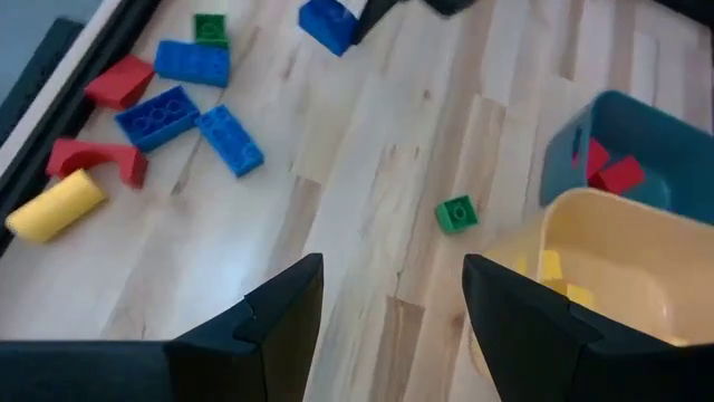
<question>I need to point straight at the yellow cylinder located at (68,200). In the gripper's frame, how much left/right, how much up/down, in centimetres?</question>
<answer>Left by 24.2 cm; down by 3.8 cm.</answer>
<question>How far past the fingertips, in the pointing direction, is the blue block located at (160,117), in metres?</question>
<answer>About 0.238 m.</answer>
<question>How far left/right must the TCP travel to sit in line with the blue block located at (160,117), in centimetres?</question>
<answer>Left by 19.4 cm.</answer>
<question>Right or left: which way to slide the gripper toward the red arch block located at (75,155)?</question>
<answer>Left.</answer>
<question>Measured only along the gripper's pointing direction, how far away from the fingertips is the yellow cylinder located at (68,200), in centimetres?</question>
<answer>About 17.0 cm.</answer>
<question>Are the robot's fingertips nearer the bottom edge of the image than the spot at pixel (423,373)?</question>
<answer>No.</answer>
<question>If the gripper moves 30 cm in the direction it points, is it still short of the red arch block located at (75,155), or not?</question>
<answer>No.</answer>
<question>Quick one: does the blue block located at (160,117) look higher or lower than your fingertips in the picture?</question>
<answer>Higher.</answer>
